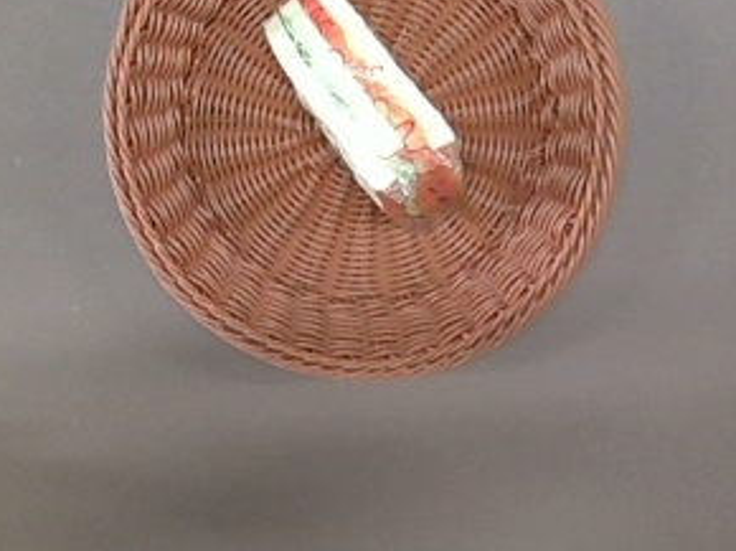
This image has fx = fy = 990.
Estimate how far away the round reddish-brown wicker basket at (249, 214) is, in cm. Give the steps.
True size ≈ 28.9 cm
Edge pixels: (108, 100), (620, 127)
Size in the image = sqrt((620 - 108)^2 + (127 - 100)^2) = 513 px
Depth = focal length * true size / size in the image = 990 * 28.9 / 513 = 55.8 cm
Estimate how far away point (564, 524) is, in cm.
67.0
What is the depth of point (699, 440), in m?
0.656
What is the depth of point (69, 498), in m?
0.664
